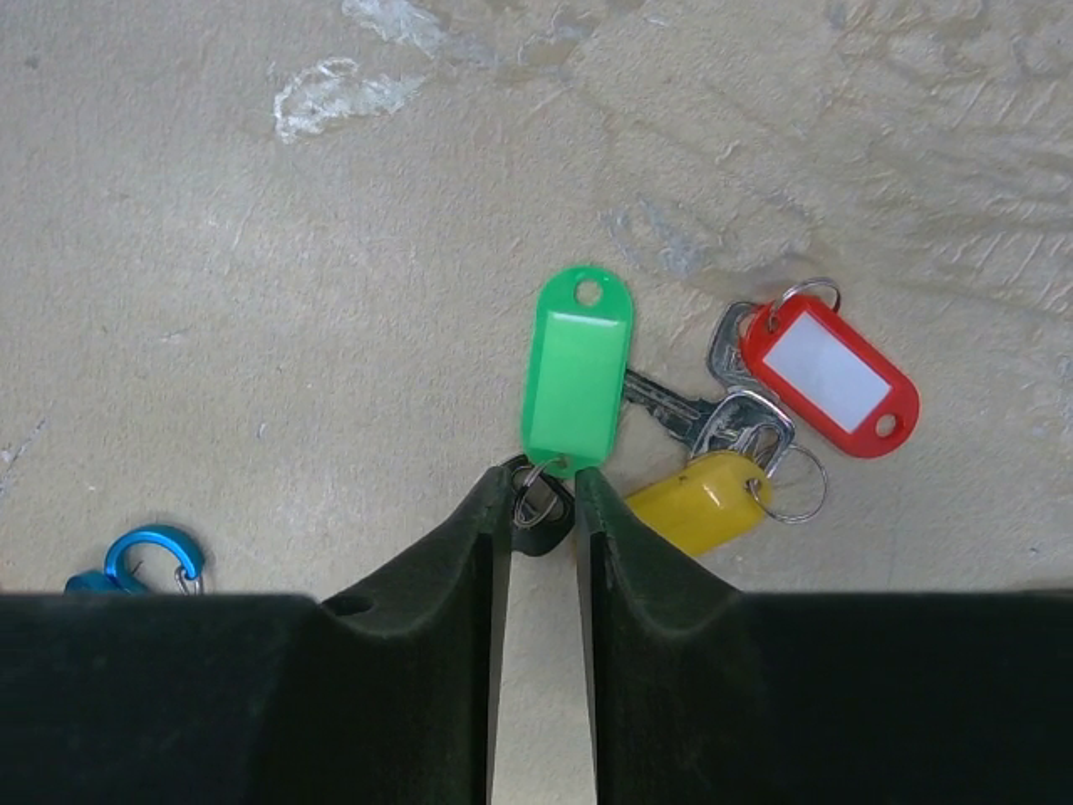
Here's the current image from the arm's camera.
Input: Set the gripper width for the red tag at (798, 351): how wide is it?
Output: around 2.2 centimetres
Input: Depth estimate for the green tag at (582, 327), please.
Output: around 14.9 centimetres
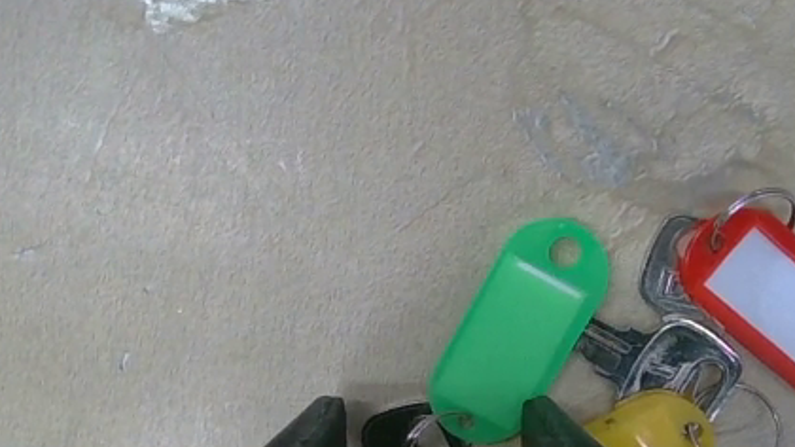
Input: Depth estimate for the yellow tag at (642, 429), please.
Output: around 14.9 centimetres
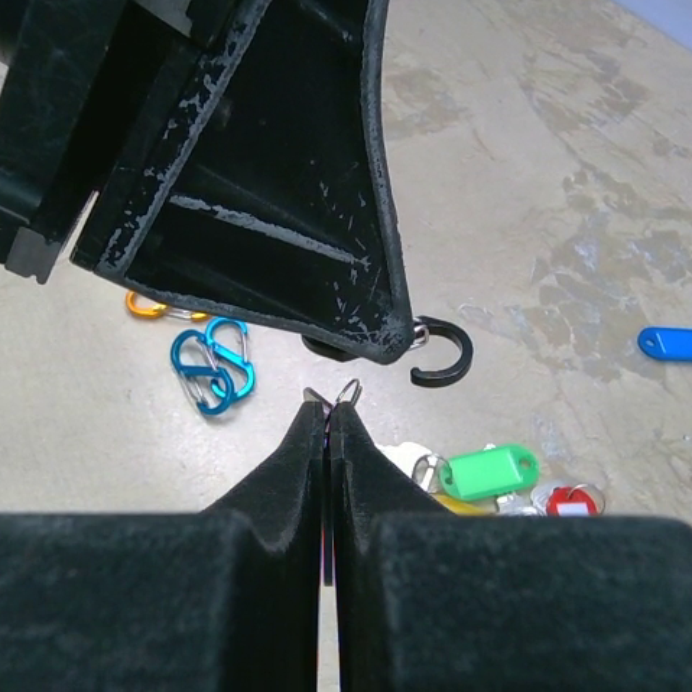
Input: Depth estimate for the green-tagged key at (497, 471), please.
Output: around 26.8 centimetres
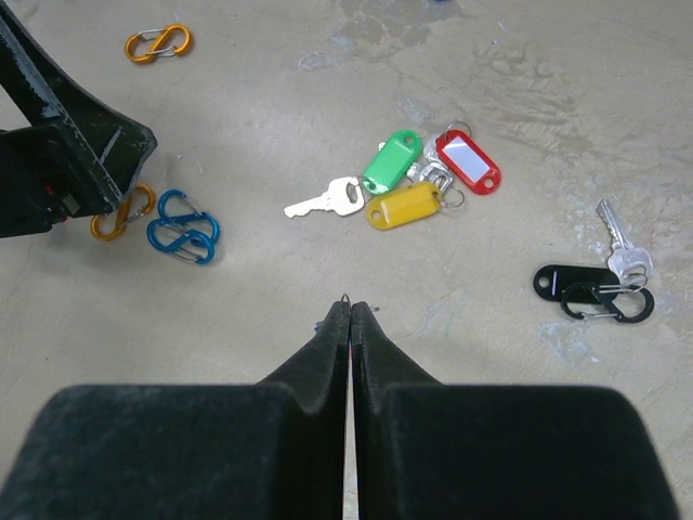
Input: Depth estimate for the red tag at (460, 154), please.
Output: around 27.0 centimetres
